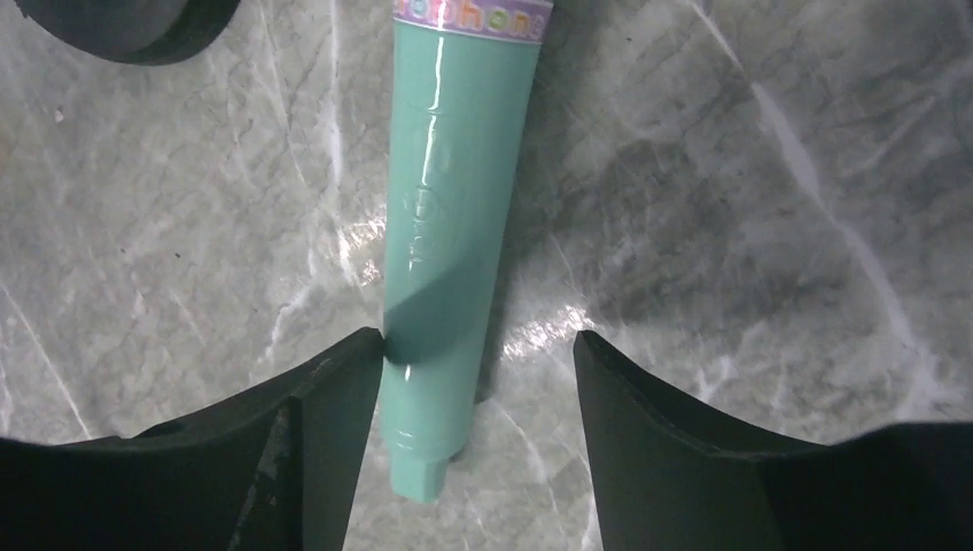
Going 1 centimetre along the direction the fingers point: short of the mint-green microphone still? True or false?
true
